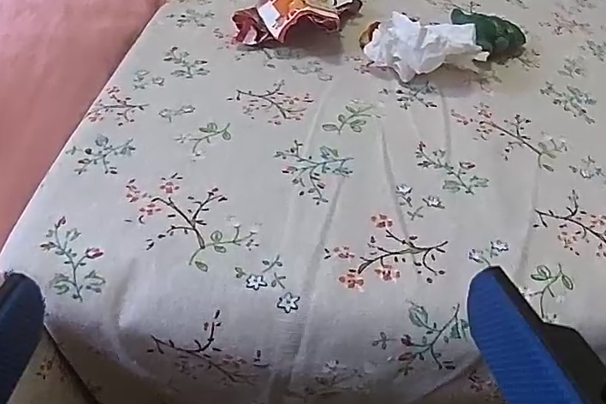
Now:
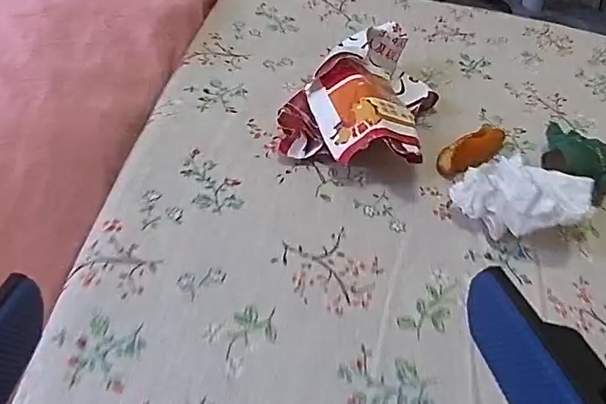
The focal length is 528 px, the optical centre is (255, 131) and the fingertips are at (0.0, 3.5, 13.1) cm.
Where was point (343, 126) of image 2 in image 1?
[281, 17]
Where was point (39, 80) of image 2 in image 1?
[55, 10]
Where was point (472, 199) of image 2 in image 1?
[380, 50]
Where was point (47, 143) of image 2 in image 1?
[62, 46]
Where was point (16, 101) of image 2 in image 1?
[38, 22]
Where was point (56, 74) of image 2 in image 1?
[68, 6]
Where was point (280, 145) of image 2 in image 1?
[236, 38]
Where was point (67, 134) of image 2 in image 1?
[77, 41]
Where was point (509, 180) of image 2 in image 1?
[402, 26]
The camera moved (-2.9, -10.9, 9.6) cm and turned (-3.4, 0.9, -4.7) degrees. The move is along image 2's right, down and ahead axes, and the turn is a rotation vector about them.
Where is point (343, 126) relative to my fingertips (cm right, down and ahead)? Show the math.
Match in image 1: (281, 17)
Lens distortion: small
Corrected for the turn = (281, 17) rotated by (3.4, -0.9, 4.7) degrees = (284, -14)
Shift in y = -14 - 126 = -140 px
Pixels from centre = -14 - 131 = -145 px
Depth = (focal length * move down - pixels from centre * move ahead) / shift = (528 * (-10.9) - (-145) * 9.6) / (-140) = (-5755.2 - (-1392)) / (-140) = -4363.2 / (-140) = 31.2 cm
Right of the camera = (x - centre x) * depth / focal length = (343 - 255) * 31.2 / 528 = 5.2 cm
Down from the camera = (y - centre y) * depth / focal length = (126 - 131) * 31.2 / 528 = -0.3 cm
From the fingertips = (right, down, depth) - fingertips = (5.2, -0.3, 31.2) - (0.0, 3.5, 13.1) = (5.2, -3.8, 18.1) cm
Would the fingertips close on that exact spot? no
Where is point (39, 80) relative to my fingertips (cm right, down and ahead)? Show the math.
Match in image 1: (55, 10)
Lens distortion: too large to triangulate
Depth by eye ~ 30.7 cm
Right of the camera ~ -13.4 cm
Down from the camera ~ -3.1 cm
From the fingertips = (right, down, depth) - fingertips = (-13.4, -3.1, 30.7) - (0.0, 3.5, 13.1) = (-13.4, -6.6, 17.6) cm
Would the fingertips close on that exact spot? no
